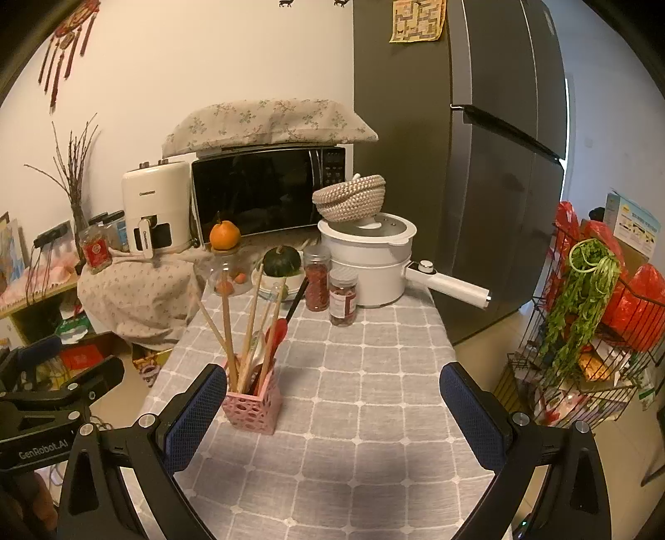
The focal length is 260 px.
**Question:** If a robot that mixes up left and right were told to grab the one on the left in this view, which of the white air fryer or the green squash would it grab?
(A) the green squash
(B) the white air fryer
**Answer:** A

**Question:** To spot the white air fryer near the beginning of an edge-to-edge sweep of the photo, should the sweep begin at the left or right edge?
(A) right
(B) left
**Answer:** B

